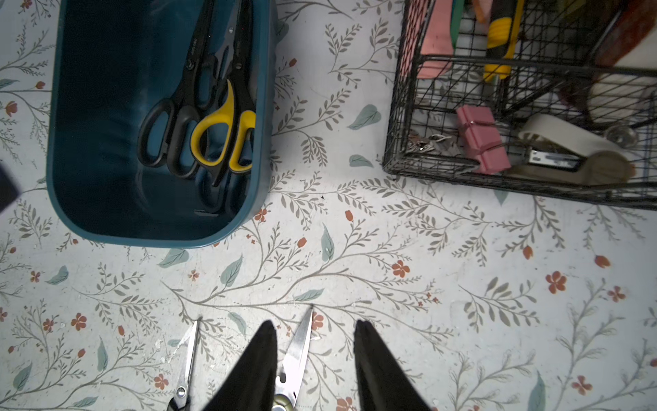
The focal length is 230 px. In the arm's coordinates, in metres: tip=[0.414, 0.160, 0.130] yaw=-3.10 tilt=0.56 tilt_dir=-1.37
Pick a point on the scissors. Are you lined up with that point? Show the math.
Scissors: pixel (181, 106)
Spot straight below the gripper: (332, 272)
Offset right in the image ≈ -0.148 m
Offset up in the image ≈ 0.148 m
Image right, in the arm's axes = (cos(yaw), sin(yaw)) = (cos(-3.10), sin(-3.10)) = (-0.999, -0.042)
Image up, in the arm's axes = (-sin(yaw), cos(yaw)) = (0.042, -0.999)
Move = offset right × image right + offset up × image up = -0.148 × (-0.999, -0.042) + 0.148 × (0.042, -0.999) = (0.154, -0.142) m
Target = tip + move = (0.414, 0.160) + (0.154, -0.142) = (0.568, 0.018) m
Distance to move = √(0.154² + (-0.142)²) = 0.209 m
Lined up (within 0.02 m)? 0.209 ≥ 0.02, so no
